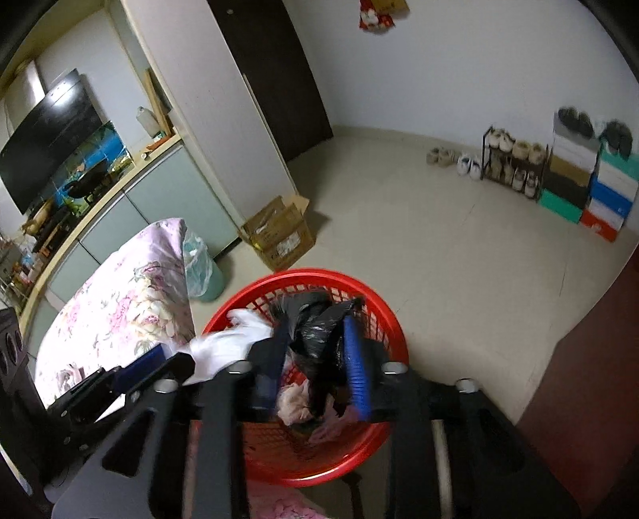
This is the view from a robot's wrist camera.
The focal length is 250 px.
Operator: Would the cardboard box at (x=278, y=233) make it through a 66 cm-wide passage? (Y/N)
Robot: Y
Operator: How far apart are the cardboard box at (x=278, y=233) and the shoe rack at (x=489, y=153) in real space, point to point? Reply in plain English.
Robot: Looks like 129.4 cm.
